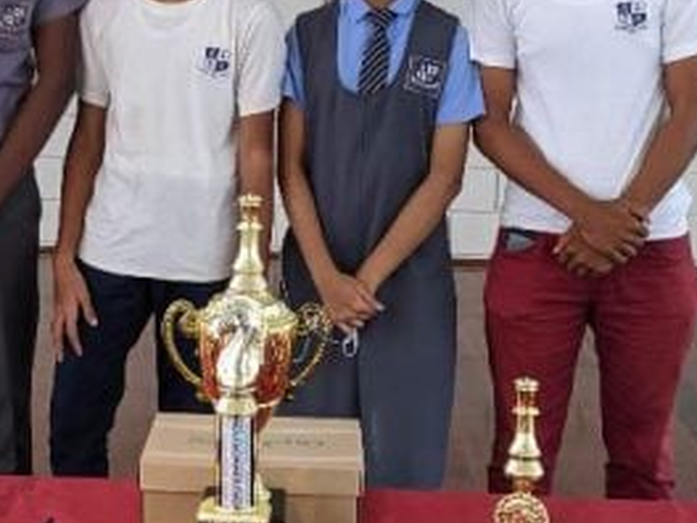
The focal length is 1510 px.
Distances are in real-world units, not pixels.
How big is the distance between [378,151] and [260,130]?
20cm

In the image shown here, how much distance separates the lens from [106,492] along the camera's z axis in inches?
67.6

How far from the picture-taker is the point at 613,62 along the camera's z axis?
249cm

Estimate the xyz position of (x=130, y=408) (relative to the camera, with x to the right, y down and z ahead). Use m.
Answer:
(-0.58, 0.39, 4.02)

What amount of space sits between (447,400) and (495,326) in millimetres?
191

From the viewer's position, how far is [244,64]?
244cm

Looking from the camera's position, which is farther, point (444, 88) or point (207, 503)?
point (444, 88)

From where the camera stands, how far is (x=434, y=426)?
240 cm

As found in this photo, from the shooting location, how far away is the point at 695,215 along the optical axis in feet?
19.5

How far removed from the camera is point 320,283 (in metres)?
2.37

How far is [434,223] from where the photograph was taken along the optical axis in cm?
239

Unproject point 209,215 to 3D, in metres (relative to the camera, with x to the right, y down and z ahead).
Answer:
(-0.23, -0.08, 2.46)

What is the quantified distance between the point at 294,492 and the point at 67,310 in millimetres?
1011

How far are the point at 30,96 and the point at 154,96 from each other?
299mm

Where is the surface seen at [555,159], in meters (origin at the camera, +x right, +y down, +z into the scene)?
(0.34, -0.17, 2.50)

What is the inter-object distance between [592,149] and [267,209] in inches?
21.3

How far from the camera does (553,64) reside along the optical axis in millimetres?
2492

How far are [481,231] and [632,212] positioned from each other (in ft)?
11.8

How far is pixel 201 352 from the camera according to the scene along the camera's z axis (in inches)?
54.2
